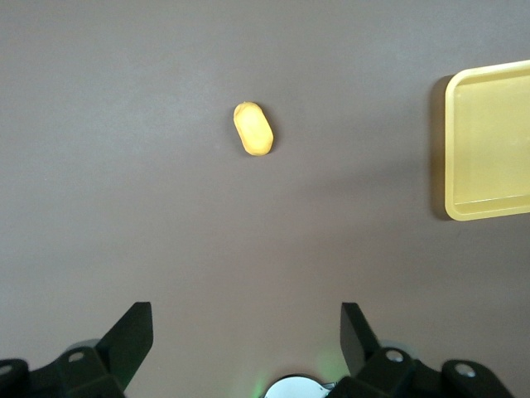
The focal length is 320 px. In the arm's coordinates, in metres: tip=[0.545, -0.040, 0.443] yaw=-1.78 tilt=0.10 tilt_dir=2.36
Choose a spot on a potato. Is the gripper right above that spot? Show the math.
Potato: pixel (253, 128)
Spot straight below the gripper: (274, 195)
Offset right in the picture ~ -0.030 m
Offset up in the picture ~ 0.119 m
Picture right, in the arm's axes = (cos(yaw), sin(yaw)) = (cos(-1.78), sin(-1.78)) = (-0.208, -0.978)
Picture up, in the arm's axes = (-sin(yaw), cos(yaw)) = (0.978, -0.208)
Move = offset right * picture right + offset up * picture up = -0.030 * (-0.208, -0.978) + 0.119 * (0.978, -0.208) = (0.123, 0.005) m
New position = tip + move = (0.545, -0.040) + (0.123, 0.005) = (0.668, -0.035) m
Length of the move = sqrt(0.123**2 + 0.005**2) = 0.123 m
Lined up (within 0.02 m)? 0.123 >= 0.02, so no
